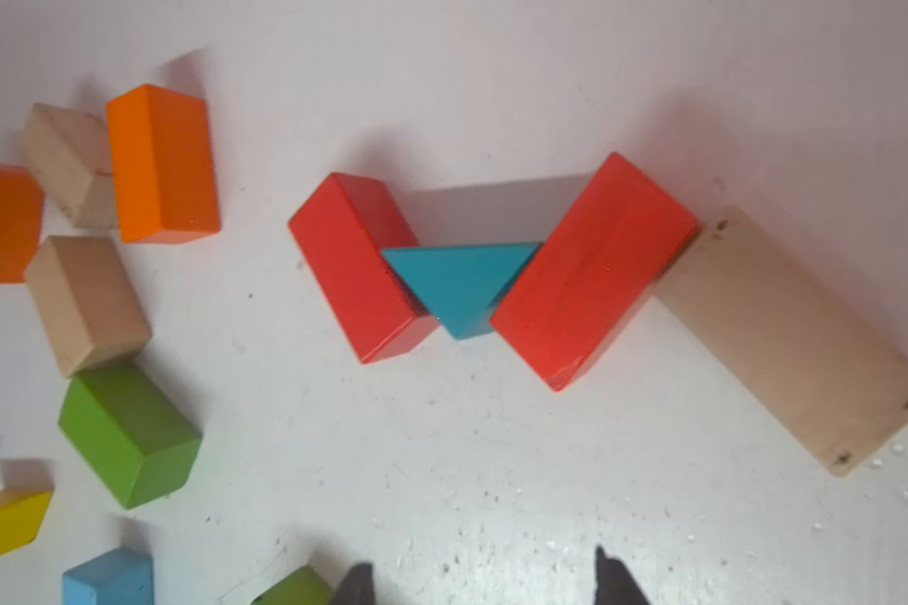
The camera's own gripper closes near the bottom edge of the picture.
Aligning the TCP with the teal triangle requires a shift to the left.
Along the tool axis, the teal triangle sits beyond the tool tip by 4 inches.
